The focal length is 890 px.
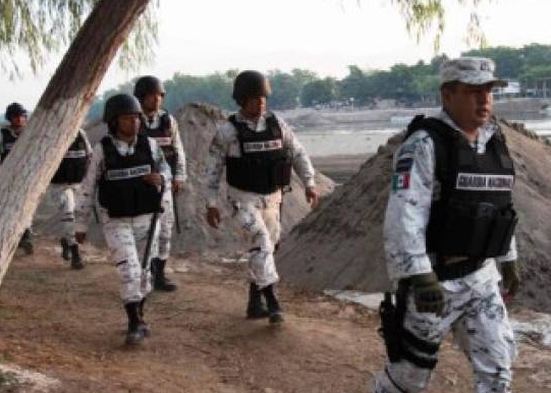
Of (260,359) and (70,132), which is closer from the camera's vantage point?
(70,132)

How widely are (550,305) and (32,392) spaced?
5755 mm

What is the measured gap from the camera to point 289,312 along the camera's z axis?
29.3 feet

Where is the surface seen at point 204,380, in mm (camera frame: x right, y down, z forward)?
(-481, 1242, 6060)

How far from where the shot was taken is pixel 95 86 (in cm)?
567

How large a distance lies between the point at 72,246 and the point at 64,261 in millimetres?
656

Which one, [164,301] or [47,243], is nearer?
[164,301]

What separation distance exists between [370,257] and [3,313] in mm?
4277

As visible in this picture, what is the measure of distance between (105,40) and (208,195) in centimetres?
234

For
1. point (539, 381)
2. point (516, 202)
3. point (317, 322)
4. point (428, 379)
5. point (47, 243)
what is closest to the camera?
point (428, 379)

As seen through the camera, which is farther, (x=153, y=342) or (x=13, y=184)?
(x=153, y=342)

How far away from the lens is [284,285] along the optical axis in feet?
35.2

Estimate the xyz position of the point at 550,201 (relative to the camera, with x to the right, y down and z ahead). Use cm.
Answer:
(340, 6, 1093)

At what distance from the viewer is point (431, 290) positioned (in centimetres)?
382

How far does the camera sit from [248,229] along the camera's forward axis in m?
7.36

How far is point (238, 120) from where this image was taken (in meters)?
7.51

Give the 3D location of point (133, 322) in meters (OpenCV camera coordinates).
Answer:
(-1.10, 0.98, 7.02)

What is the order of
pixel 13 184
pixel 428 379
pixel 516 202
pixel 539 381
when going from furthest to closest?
pixel 516 202, pixel 539 381, pixel 13 184, pixel 428 379

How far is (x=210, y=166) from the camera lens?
757 centimetres

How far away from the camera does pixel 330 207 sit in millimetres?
11888

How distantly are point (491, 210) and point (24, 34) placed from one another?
7.10 m

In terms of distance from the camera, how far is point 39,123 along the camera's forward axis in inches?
217

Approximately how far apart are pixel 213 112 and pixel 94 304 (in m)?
9.11
